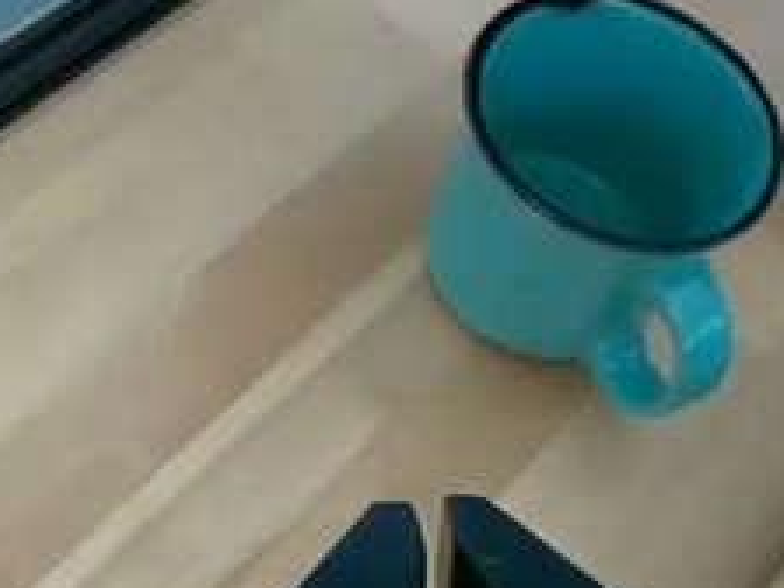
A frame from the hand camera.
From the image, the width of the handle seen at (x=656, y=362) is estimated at 2.1 in.
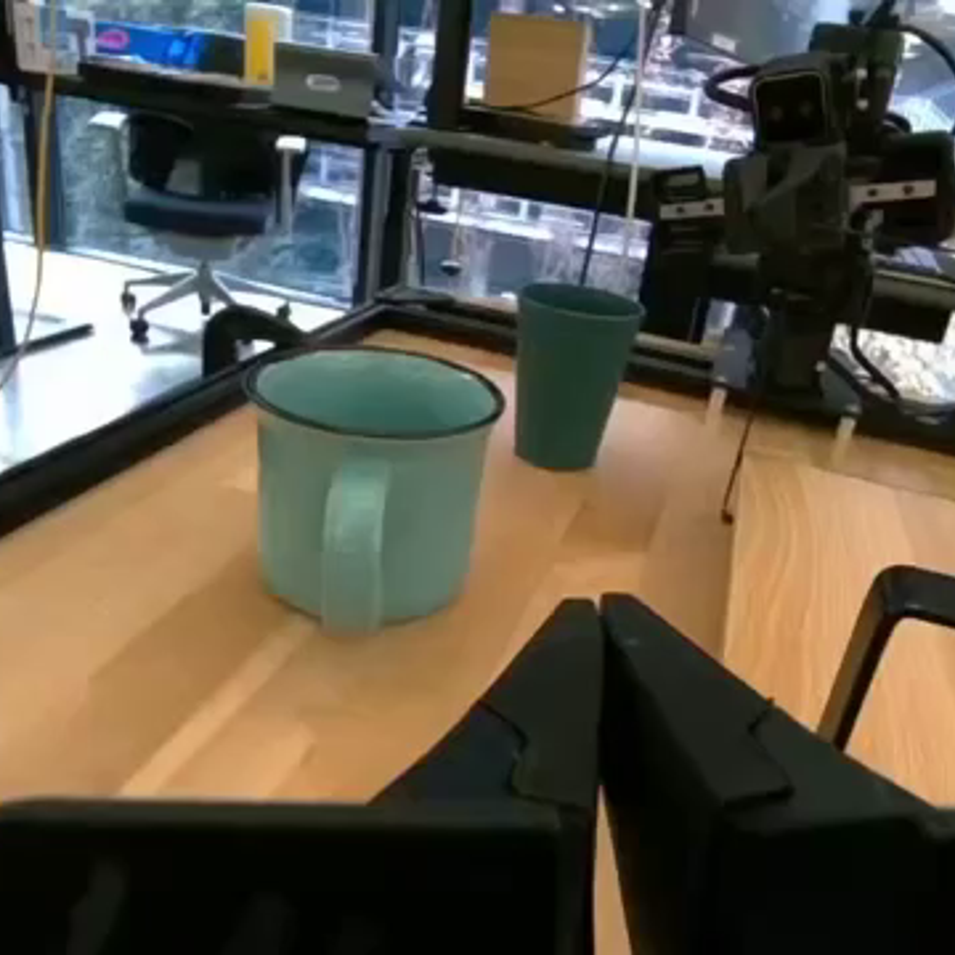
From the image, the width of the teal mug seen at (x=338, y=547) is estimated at 3.6 in.
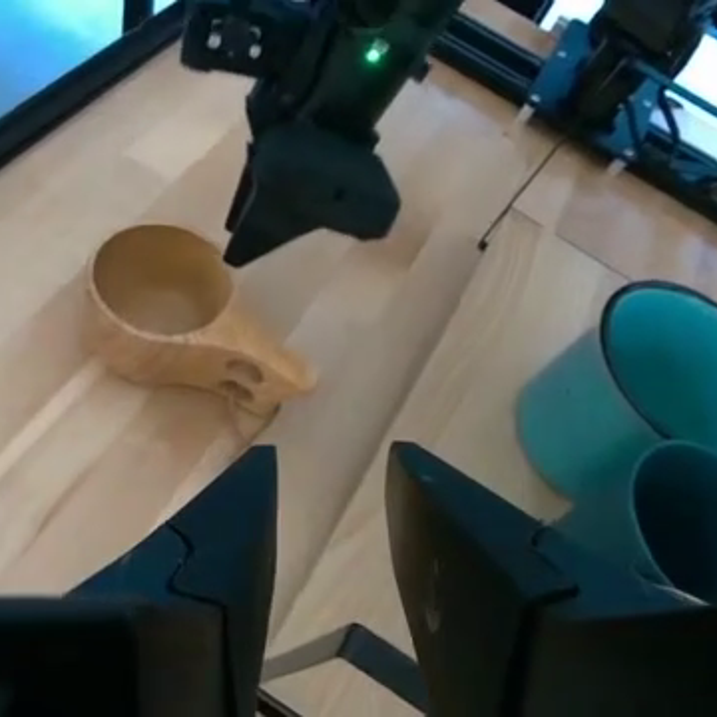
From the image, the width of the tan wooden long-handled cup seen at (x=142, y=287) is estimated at 3.3 in.
